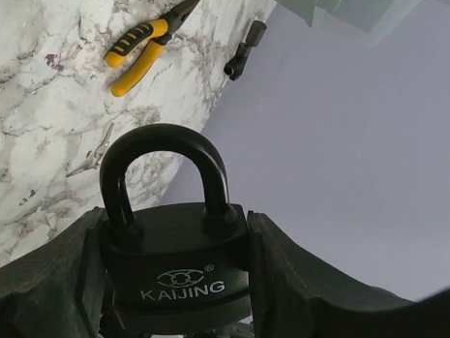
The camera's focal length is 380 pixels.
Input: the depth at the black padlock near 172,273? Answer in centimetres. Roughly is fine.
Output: 13 centimeters
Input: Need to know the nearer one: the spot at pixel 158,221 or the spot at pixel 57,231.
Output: the spot at pixel 158,221
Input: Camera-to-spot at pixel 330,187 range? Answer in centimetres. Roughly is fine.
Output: 84 centimeters
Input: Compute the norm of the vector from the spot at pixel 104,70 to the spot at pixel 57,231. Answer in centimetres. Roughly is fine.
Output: 21 centimeters
